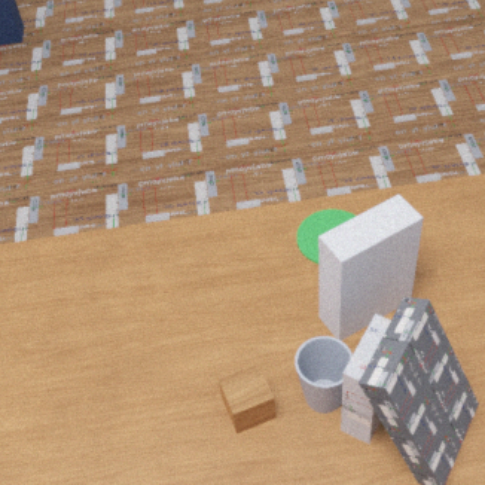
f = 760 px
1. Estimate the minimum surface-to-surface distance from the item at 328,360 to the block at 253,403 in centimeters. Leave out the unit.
3
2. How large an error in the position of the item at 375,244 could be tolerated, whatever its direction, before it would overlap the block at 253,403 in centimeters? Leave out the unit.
12
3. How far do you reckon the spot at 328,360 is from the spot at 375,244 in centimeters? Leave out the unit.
16
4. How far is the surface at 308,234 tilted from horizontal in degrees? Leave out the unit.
0
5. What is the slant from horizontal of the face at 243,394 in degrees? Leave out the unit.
0
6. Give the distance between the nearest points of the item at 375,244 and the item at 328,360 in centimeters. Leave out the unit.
5
